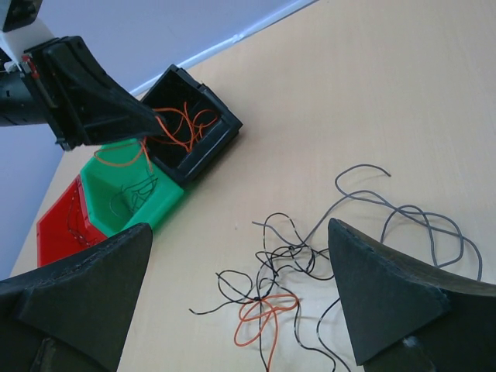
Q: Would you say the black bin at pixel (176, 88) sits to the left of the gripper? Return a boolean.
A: True
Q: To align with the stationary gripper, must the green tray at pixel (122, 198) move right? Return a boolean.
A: True
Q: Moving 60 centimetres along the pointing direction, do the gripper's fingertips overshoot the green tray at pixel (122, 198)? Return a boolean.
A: True
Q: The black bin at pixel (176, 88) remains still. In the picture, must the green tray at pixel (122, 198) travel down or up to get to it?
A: Up.
